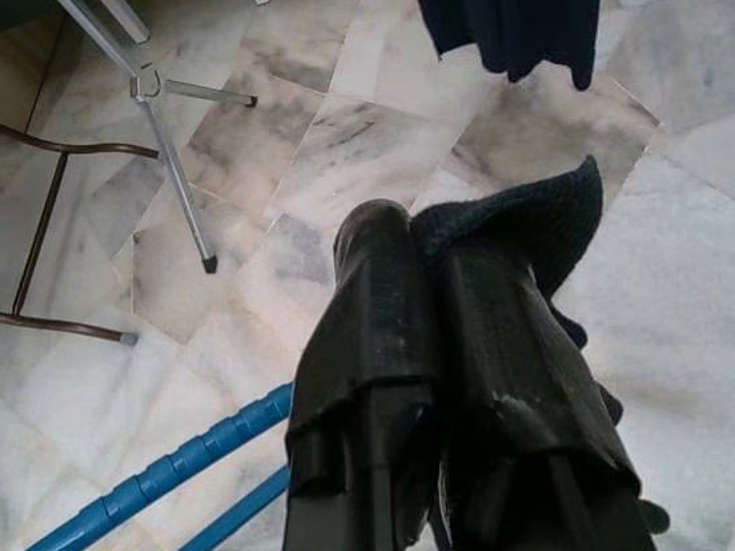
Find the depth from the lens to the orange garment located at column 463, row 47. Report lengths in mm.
Orange garment not found
